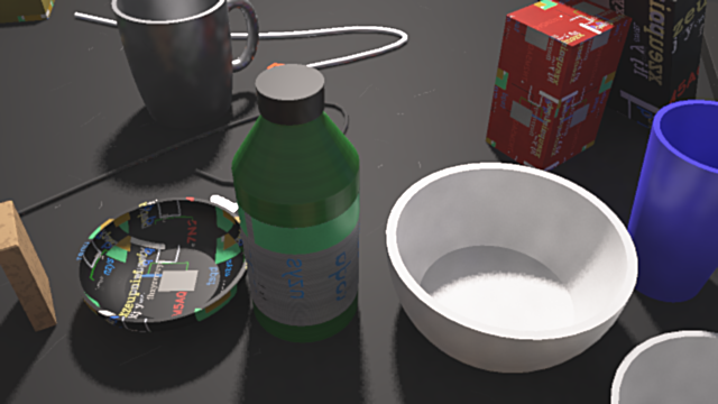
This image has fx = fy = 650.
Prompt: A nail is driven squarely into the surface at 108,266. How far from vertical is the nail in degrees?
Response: 39°

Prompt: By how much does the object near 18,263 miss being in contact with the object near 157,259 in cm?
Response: 1.7 centimetres

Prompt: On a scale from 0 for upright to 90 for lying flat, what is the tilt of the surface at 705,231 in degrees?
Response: 6°

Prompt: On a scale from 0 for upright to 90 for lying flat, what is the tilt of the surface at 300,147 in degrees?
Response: 32°

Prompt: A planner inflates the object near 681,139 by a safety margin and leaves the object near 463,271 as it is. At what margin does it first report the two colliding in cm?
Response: 1.5 centimetres

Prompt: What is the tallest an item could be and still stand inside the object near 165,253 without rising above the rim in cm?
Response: 2.4 centimetres

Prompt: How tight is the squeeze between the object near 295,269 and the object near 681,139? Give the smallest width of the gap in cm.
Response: 15.3 centimetres

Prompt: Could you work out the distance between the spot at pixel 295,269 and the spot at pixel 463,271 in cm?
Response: 12.2 centimetres

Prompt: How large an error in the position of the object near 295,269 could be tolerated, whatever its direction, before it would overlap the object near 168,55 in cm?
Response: 16.1 centimetres

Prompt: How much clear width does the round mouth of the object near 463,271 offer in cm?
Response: 12.1 centimetres

